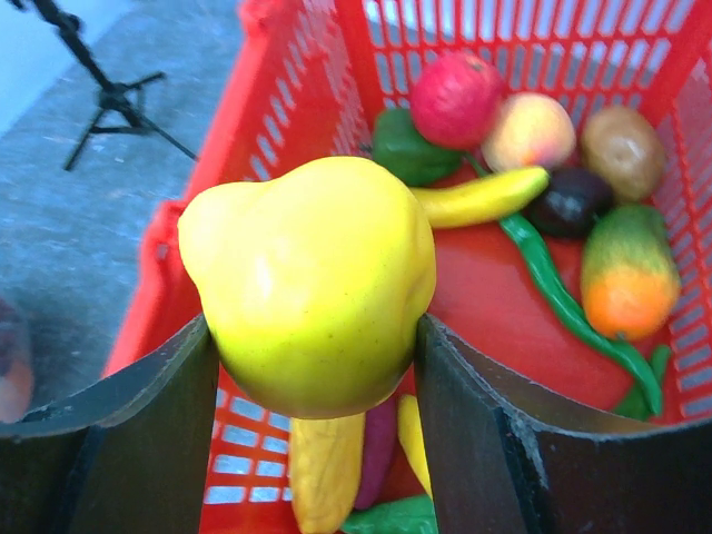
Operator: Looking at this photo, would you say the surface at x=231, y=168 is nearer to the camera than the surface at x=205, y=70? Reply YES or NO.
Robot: YES
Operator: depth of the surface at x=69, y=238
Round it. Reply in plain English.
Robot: Around 54 centimetres.
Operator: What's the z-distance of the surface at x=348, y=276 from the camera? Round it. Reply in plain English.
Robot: It's roughly 11 centimetres from the lens.
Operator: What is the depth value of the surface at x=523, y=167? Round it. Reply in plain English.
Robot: 41 centimetres, roughly.
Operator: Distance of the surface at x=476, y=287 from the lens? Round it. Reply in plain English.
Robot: Roughly 43 centimetres.
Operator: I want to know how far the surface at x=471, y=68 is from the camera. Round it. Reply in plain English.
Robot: 39 centimetres.
